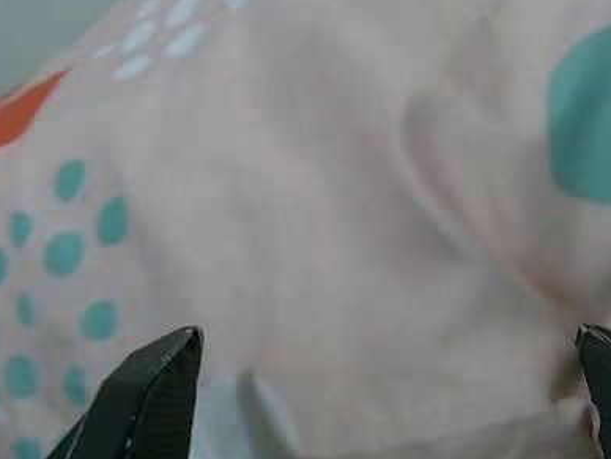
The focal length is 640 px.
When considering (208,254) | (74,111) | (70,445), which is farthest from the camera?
(74,111)

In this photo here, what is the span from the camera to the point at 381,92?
0.434 ft

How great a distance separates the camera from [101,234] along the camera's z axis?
0.171 m

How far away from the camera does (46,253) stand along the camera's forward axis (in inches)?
7.31

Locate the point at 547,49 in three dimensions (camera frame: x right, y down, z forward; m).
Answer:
(0.044, -0.033, 0.117)

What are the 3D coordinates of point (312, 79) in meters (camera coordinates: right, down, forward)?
(0.002, -0.034, 0.146)

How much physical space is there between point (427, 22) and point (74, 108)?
0.127 m

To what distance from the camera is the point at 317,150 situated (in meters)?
0.136

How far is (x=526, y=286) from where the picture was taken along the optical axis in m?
0.112

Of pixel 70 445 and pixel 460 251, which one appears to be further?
pixel 460 251

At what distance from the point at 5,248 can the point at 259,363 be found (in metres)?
0.110

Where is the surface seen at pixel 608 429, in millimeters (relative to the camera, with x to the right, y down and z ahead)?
(46, 30, 93)

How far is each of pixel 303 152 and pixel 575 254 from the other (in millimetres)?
59

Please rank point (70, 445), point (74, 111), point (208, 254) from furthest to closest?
1. point (74, 111)
2. point (208, 254)
3. point (70, 445)

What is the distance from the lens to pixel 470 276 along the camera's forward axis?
112 millimetres

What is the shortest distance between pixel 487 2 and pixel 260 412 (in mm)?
96

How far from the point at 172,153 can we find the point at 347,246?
6.3cm

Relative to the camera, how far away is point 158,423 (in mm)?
86

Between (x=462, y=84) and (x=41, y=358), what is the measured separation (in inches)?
5.49

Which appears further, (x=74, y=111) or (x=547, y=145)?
(x=74, y=111)

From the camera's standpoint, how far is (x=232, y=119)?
15.6 centimetres

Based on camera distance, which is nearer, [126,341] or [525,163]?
[525,163]

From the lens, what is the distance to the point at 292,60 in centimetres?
15.3
